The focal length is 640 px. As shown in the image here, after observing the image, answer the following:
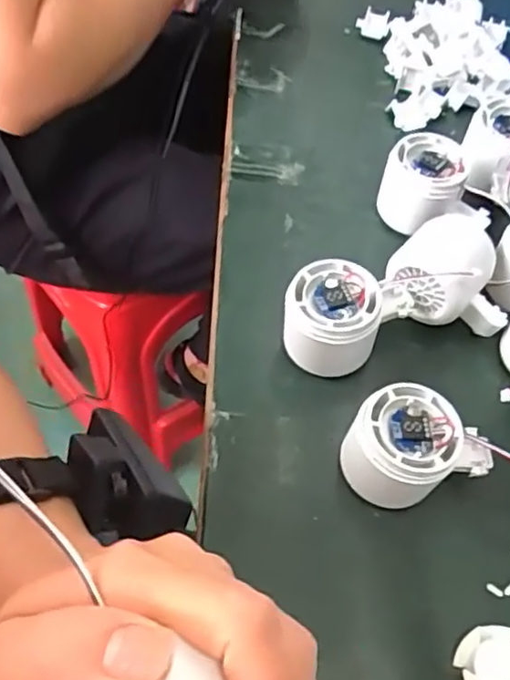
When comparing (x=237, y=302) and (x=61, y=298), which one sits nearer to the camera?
(x=237, y=302)

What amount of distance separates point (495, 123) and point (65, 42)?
12.79 inches

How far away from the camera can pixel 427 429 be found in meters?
0.342

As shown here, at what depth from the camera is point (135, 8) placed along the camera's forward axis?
21.34 inches

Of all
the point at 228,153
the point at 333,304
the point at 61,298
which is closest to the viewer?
the point at 333,304

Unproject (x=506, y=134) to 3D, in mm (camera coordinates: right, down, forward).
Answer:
(188, -149, 487)

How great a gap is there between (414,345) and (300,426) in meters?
0.105

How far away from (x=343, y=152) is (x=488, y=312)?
0.187 meters

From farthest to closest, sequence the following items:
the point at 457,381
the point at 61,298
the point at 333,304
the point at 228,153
the point at 61,298 → the point at 228,153 → the point at 457,381 → the point at 333,304

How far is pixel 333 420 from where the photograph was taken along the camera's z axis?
0.394 metres

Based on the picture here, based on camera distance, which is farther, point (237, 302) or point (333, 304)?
point (237, 302)

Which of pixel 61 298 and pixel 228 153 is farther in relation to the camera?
pixel 61 298

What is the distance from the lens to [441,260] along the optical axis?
40.1 centimetres

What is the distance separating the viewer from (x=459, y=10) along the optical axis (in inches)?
25.30

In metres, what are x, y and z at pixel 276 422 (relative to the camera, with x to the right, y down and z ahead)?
(0.015, 0.053, 0.394)

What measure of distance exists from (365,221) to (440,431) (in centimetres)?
21.1

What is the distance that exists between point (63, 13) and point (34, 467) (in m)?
0.371

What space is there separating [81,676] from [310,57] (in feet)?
1.915

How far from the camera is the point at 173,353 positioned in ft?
3.249

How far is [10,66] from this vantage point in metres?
0.506

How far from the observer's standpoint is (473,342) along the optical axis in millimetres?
441

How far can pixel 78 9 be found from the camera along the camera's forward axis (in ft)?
1.681

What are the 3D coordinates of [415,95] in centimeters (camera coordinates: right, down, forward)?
(14.0, -20.6, 57.0)
